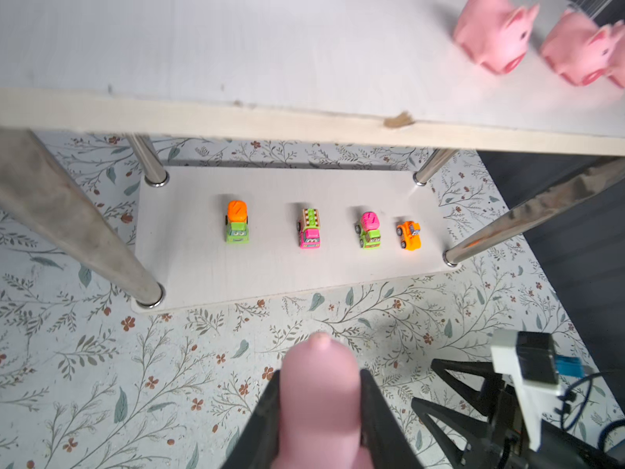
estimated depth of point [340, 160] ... 57.5 cm
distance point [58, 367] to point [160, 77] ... 39.4 cm
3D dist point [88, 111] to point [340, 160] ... 51.7 cm
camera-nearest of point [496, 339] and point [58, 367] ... Point [496, 339]
